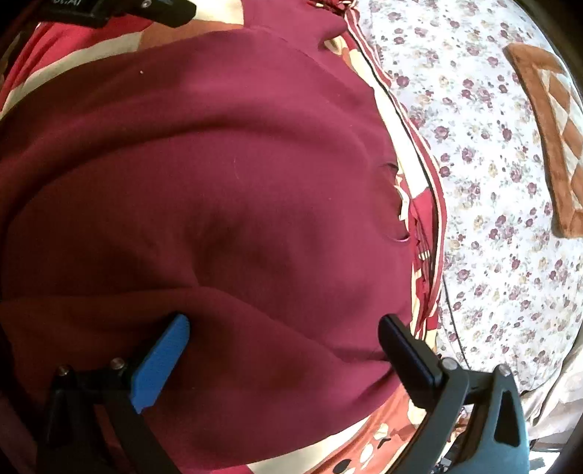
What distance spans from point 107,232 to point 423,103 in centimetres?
43.5

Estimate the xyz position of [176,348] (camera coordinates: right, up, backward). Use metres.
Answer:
(-0.052, -0.051, -0.085)

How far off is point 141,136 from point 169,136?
0.02 m

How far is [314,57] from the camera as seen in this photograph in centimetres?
17.4

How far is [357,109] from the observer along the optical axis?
220mm

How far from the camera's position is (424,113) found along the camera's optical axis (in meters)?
0.29

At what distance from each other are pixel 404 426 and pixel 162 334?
1.697 ft

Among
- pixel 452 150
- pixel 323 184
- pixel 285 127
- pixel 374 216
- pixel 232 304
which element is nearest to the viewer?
pixel 232 304

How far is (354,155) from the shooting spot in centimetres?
20.2

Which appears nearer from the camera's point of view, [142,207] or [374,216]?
[142,207]

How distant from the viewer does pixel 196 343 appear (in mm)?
104

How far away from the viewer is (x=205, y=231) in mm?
120

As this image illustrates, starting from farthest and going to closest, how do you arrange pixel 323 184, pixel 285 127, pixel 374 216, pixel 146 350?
pixel 374 216, pixel 323 184, pixel 285 127, pixel 146 350

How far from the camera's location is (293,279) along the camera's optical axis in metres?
0.15

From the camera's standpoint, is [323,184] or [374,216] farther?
[374,216]

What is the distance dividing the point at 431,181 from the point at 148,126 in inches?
15.22

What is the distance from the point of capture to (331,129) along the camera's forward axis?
0.573ft

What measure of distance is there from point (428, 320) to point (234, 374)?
0.40 meters

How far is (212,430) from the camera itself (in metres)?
0.09

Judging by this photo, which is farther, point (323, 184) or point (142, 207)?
point (323, 184)

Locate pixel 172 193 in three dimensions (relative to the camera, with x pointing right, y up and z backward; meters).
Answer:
(-0.063, 0.024, -0.107)

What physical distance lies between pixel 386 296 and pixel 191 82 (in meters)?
0.26

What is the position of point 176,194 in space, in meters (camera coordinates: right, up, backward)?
(-0.061, 0.023, -0.108)
